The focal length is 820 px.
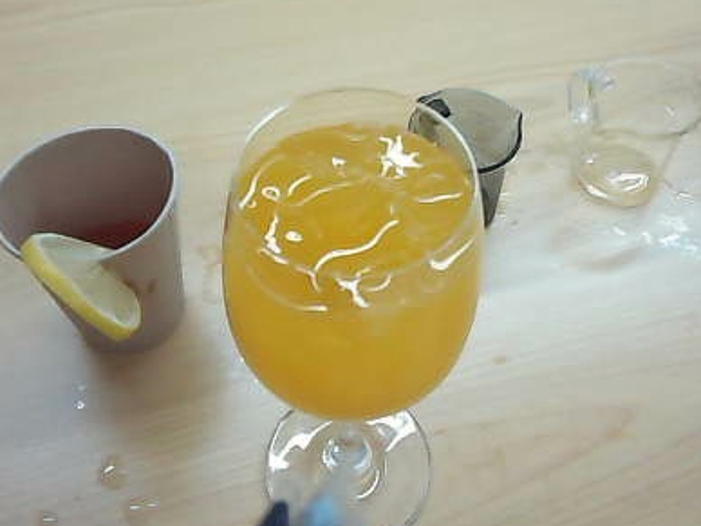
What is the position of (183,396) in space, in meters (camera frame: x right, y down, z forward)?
(-0.078, 0.062, 0.394)

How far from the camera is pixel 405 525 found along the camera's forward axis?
1.181 ft

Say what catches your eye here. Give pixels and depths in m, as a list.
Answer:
- brim (353, 243): 0.214 m

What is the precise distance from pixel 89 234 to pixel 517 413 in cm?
22.1

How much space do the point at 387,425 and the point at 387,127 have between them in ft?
0.626

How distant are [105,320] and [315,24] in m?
0.303

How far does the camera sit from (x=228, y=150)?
1.576ft

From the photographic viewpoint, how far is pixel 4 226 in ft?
1.116

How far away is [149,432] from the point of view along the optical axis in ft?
1.259

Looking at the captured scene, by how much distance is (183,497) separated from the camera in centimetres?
36.8

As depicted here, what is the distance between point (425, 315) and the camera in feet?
0.713

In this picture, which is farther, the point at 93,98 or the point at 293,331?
the point at 93,98

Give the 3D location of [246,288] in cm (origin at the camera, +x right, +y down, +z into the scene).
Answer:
(-2.8, 0.7, 22.4)

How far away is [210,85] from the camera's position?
0.511 meters

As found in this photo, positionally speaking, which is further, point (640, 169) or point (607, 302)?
point (640, 169)

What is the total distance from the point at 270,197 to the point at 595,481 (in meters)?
0.228

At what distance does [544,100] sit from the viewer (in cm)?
50.5

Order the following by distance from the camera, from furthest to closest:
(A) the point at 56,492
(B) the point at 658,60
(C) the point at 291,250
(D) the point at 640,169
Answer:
(B) the point at 658,60
(D) the point at 640,169
(A) the point at 56,492
(C) the point at 291,250
